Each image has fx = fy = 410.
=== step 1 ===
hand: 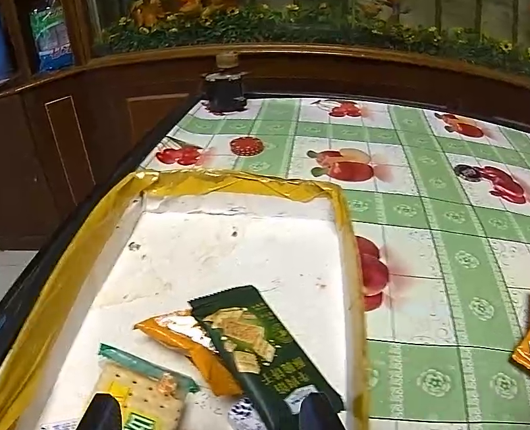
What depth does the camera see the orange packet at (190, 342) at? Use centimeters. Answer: 21.2 centimeters
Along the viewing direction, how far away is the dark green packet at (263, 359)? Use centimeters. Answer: 20.4 centimeters
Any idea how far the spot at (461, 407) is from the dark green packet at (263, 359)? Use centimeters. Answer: 12.6 centimeters
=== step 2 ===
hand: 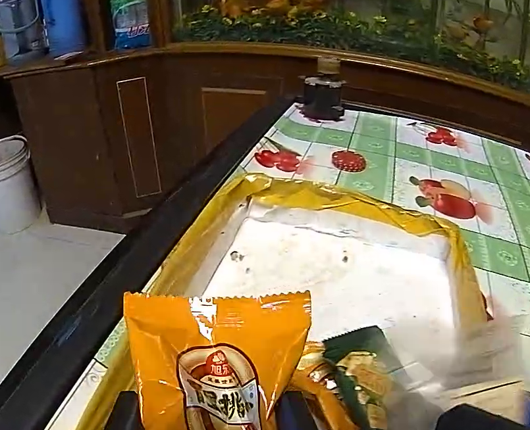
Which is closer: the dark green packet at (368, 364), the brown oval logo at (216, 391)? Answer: The brown oval logo
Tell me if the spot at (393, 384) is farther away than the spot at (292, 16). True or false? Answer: False
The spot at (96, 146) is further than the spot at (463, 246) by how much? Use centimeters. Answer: 110.7 centimeters
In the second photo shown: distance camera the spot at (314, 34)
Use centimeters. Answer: 121.3 centimeters
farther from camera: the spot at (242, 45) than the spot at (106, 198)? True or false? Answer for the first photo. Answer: True
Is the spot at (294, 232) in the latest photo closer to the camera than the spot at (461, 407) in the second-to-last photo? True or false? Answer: False
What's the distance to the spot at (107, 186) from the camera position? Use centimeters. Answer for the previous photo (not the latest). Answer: 42.1 centimeters
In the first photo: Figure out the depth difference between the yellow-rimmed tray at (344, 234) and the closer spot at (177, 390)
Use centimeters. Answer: 9.0 centimeters
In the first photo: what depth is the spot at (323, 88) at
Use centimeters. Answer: 126.3 centimeters
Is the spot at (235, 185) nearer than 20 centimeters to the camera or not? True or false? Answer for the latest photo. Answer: False
